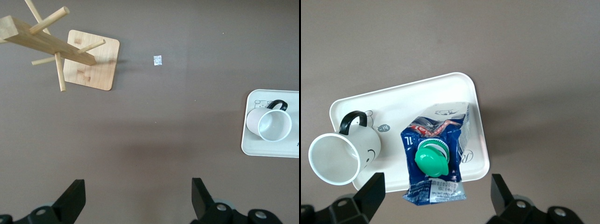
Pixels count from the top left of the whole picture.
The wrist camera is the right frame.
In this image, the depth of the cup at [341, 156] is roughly 34.3 centimetres.
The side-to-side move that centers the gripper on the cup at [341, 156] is 19.9 centimetres to the left.
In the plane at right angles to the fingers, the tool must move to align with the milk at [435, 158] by 0.3 centimetres to the left and 2.0 centimetres up.
